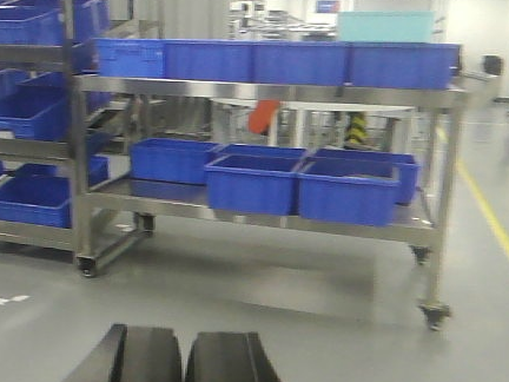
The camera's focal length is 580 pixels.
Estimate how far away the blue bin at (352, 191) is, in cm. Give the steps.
True size ≈ 33.9 cm
Endpoints: (300, 187), (396, 195)
Size in pixels = √((396 - 300)² + (195 - 187)²) = 96 px
Depth = focal length × true size / size in pixels = 580 × 33.9 / 96 = 204.8 cm
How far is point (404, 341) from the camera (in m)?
2.101
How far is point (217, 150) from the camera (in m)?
2.685
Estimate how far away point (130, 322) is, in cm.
221.1
